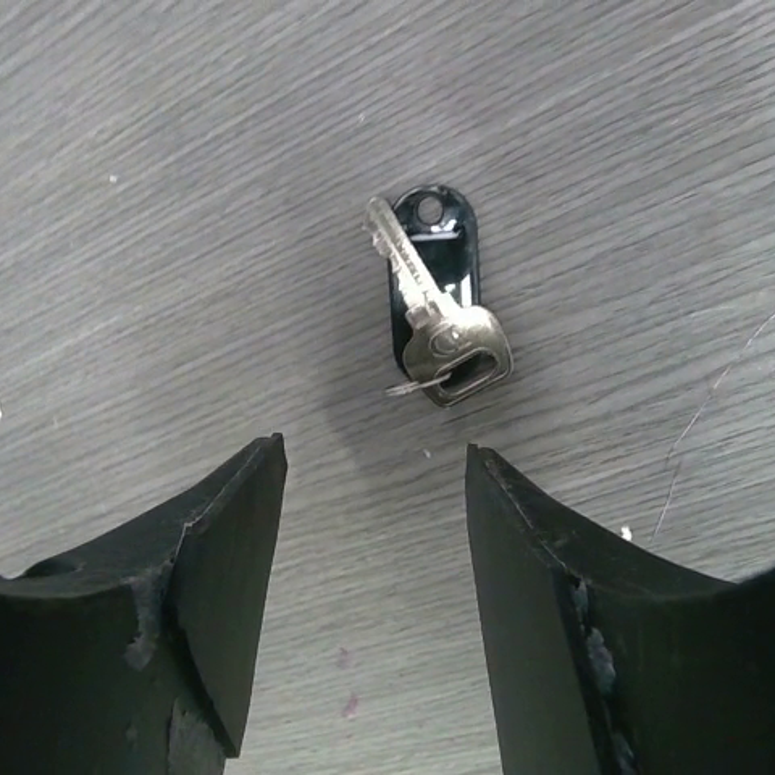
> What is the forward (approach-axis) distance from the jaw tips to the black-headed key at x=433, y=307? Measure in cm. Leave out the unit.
2.9
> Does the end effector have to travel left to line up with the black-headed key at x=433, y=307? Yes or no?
no
